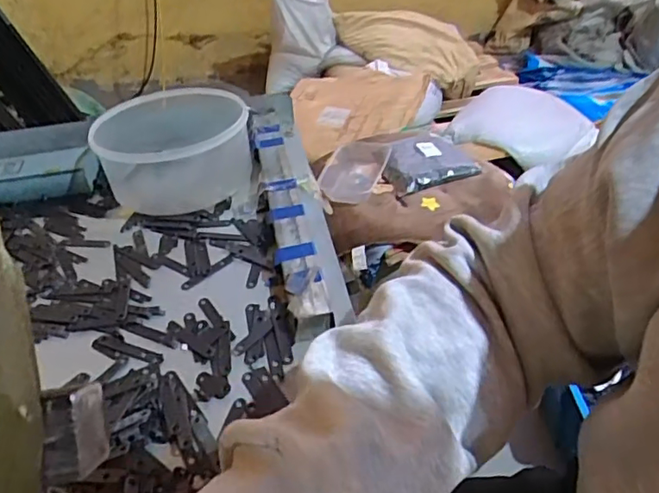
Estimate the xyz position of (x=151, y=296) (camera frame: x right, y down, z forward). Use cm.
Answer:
(-14.1, 3.9, 45.3)

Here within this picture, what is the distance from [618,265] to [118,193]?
46.5cm

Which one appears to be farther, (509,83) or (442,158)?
(509,83)

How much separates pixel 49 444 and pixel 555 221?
0.832ft

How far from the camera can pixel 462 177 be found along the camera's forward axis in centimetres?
106.6

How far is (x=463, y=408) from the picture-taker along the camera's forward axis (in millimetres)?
298

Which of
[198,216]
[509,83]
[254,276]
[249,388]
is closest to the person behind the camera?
[249,388]

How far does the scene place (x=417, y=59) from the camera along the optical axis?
2148 millimetres

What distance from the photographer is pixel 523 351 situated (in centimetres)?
31.5

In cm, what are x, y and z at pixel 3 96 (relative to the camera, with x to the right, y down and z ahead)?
(-97.9, -45.0, 172.0)

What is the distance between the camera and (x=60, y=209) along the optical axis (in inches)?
22.36

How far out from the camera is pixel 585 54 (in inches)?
96.31

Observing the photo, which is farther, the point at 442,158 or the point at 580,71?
the point at 580,71

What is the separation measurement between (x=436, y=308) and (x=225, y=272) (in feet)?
0.710

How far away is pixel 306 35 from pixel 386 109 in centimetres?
75.8

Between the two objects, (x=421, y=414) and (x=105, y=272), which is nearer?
(x=421, y=414)

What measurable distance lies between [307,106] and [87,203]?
1.632 metres

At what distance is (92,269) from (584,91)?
2.360 metres

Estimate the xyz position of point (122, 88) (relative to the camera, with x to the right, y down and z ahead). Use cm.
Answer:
(-93.7, -71.5, 258.4)

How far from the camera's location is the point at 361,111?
2.047 meters

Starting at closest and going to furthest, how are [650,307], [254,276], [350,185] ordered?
[650,307], [254,276], [350,185]

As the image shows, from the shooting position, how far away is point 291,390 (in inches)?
14.87

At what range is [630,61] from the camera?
242.6cm
